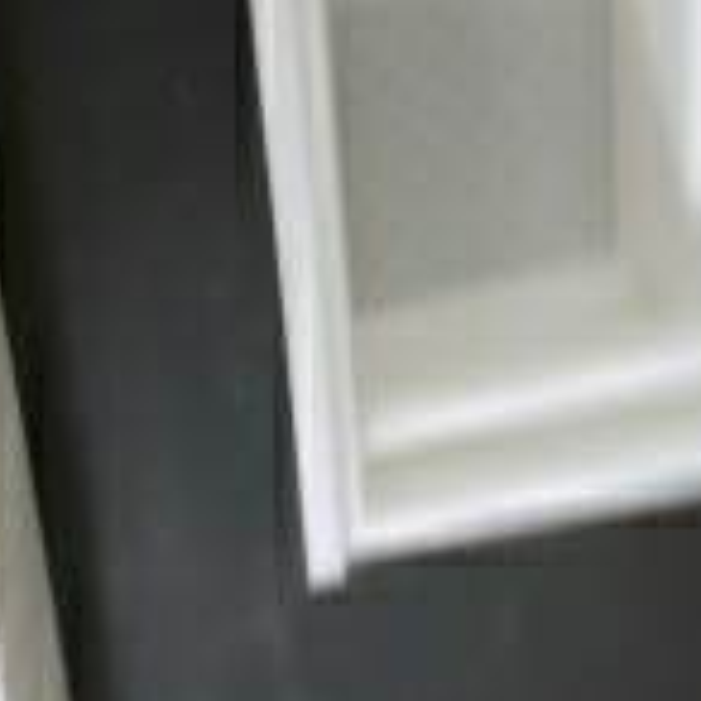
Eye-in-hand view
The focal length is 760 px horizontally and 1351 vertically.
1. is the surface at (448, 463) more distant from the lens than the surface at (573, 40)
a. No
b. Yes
a
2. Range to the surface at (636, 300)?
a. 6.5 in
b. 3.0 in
a
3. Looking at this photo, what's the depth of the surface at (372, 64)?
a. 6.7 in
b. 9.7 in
a
